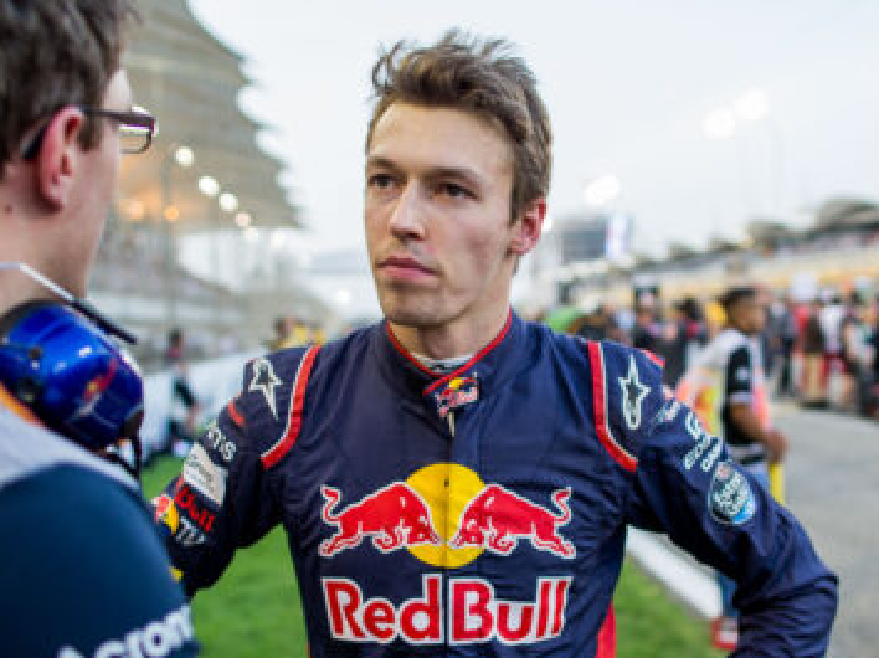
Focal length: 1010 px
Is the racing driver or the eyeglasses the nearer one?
The eyeglasses.

